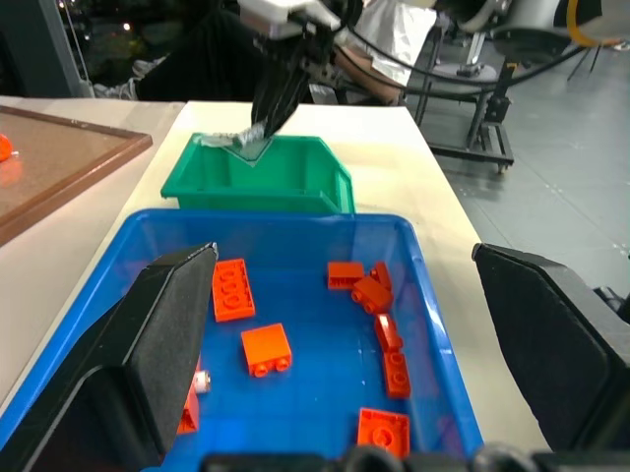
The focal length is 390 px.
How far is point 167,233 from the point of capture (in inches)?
12.65

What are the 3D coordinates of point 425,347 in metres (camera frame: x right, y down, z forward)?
(0.068, 0.067, 0.236)

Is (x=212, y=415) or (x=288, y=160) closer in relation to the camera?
(x=212, y=415)

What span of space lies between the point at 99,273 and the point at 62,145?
0.34 metres

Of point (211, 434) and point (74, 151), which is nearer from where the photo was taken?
point (211, 434)

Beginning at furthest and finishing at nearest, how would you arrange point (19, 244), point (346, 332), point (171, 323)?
point (19, 244) → point (346, 332) → point (171, 323)

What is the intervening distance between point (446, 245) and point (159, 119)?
48.2 centimetres

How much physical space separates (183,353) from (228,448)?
0.594 ft

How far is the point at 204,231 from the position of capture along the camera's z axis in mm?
322

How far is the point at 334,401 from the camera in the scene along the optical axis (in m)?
0.25

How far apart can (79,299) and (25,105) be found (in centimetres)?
57.1

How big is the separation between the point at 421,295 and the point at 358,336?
2.45 inches

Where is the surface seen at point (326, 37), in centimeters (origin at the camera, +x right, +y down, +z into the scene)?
(1.0, -16.0, 30.7)

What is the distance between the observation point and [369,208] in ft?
1.44

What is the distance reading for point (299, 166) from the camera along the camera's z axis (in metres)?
0.42

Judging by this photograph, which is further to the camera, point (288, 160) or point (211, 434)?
point (288, 160)

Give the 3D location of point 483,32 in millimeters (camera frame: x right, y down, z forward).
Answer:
(155, -188, 351)

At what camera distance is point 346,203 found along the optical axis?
39.5 cm

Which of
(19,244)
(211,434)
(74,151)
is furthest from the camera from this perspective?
(74,151)

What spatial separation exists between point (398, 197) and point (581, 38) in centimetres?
22.9

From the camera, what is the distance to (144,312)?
6.5 cm

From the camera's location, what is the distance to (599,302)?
0.219ft

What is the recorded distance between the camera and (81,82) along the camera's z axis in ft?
3.77
